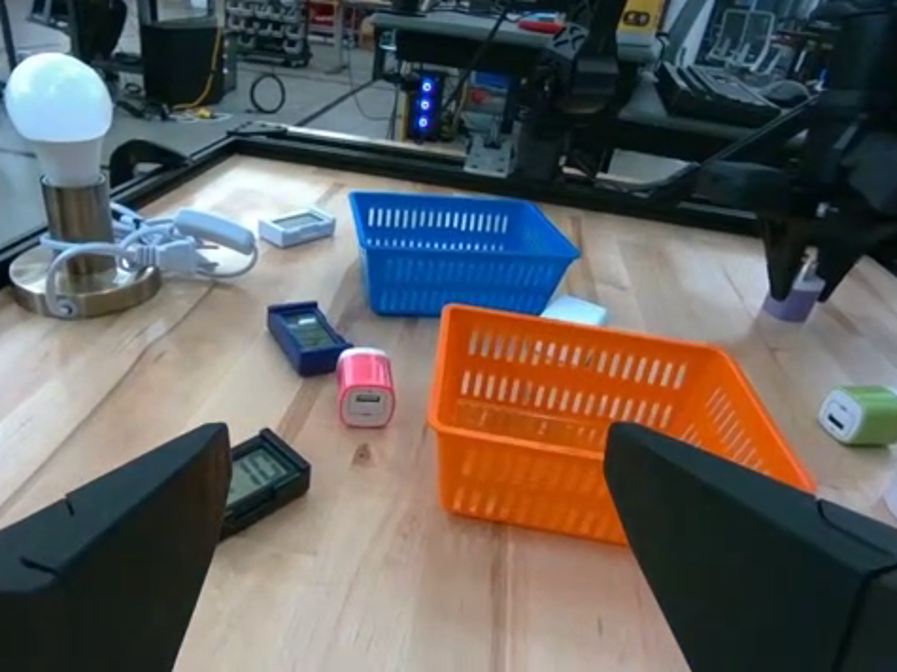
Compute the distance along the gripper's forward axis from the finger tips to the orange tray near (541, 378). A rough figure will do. 0.20 metres.
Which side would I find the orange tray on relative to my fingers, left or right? Right.
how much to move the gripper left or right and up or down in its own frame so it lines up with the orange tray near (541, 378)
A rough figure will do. Right: 0.08 metres, down: 0.08 metres.
